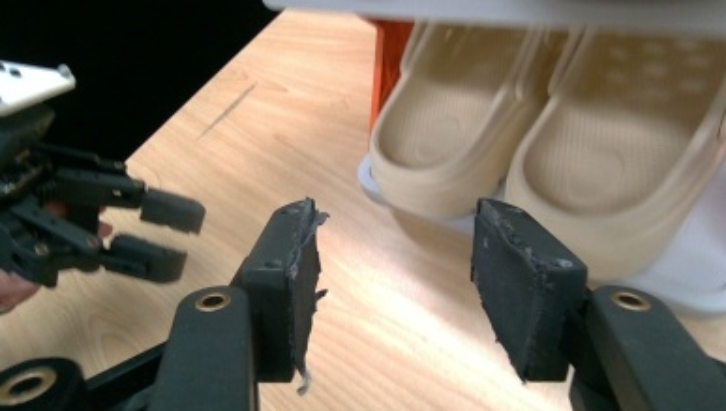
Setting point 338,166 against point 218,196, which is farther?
point 218,196

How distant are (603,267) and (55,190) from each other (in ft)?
1.01

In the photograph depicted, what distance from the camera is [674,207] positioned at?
0.609 feet

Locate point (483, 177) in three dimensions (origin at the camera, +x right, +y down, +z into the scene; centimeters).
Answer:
(7.3, -1.7, 24.6)

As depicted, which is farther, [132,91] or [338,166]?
[132,91]

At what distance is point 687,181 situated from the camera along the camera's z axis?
0.609ft

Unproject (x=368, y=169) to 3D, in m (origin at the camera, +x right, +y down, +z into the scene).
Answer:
(0.005, -0.027, 0.316)

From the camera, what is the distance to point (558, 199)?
0.700 ft

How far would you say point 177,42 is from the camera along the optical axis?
3.399 feet

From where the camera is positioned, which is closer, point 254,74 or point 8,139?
point 8,139

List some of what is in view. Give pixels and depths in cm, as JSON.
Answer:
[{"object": "beige slippers", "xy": [548, 145], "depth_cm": 22.9}]

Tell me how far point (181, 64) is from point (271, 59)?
72.1 centimetres

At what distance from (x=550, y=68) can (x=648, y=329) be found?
23.3 cm

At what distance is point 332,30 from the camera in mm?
465

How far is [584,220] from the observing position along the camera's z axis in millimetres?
187

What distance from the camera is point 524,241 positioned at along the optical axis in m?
0.08

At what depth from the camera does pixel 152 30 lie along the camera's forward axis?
97.6 centimetres

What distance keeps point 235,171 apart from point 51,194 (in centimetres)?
15.9
